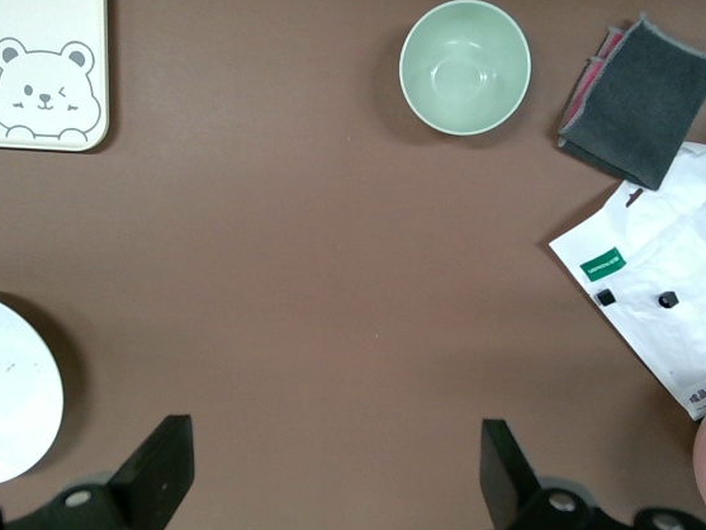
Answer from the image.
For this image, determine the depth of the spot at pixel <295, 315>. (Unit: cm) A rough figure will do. 55 cm
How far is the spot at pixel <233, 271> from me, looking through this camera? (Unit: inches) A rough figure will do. 21 in
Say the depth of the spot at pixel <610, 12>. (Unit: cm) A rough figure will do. 47 cm
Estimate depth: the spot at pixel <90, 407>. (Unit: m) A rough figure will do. 0.58 m
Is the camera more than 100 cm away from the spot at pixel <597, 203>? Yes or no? no
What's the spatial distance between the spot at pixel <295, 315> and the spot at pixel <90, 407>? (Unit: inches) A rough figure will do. 10 in
